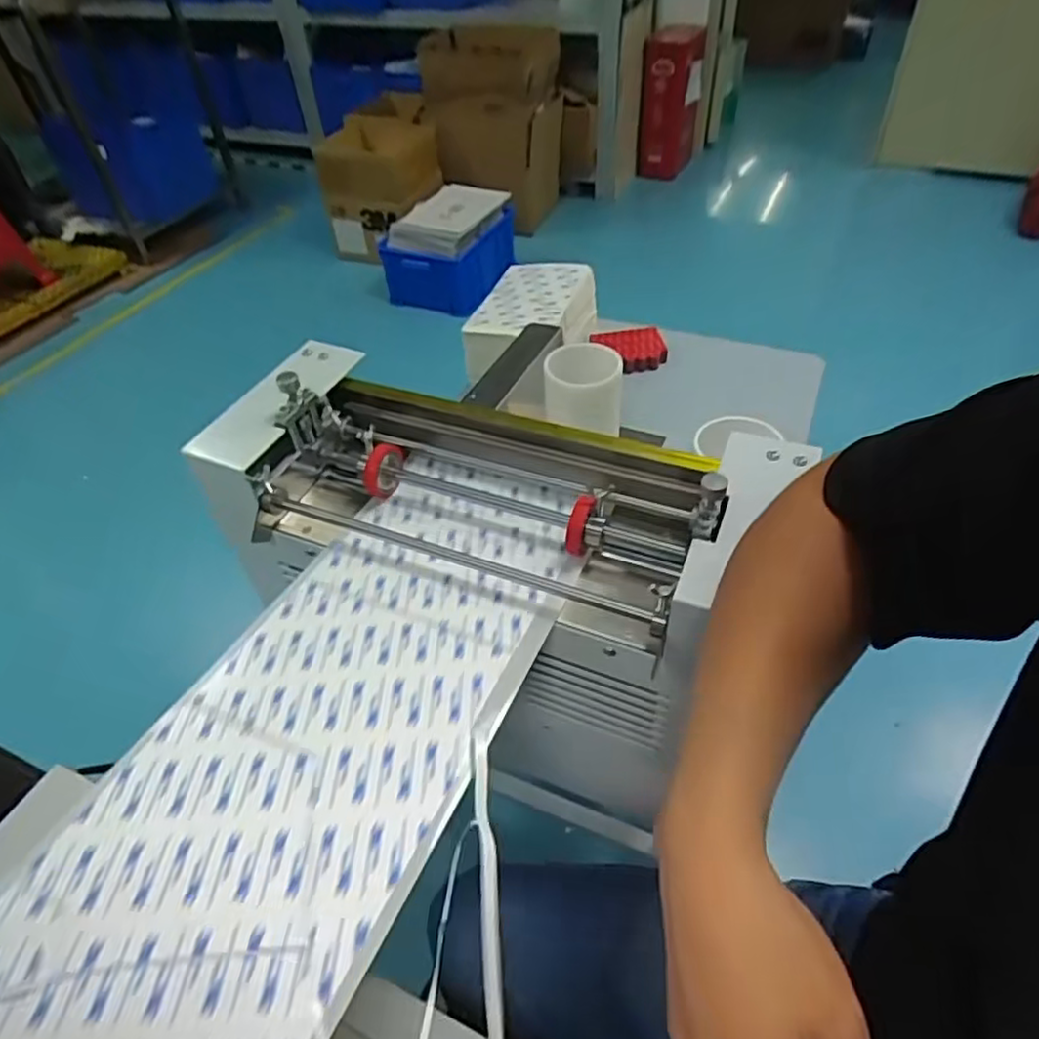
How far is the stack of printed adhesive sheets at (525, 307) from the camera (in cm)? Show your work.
Edge pixels: (462, 337), (595, 284)
Real size ≈ 21.7 cm
Size in pixels = √((595 − 462)² + (337 − 284)²) = 143 px
Focal length ≈ 680 px
Distance from the camera = focal length × real size ÷ size in pixels = 680 × 21.7 ÷ 143 = 103.2 cm
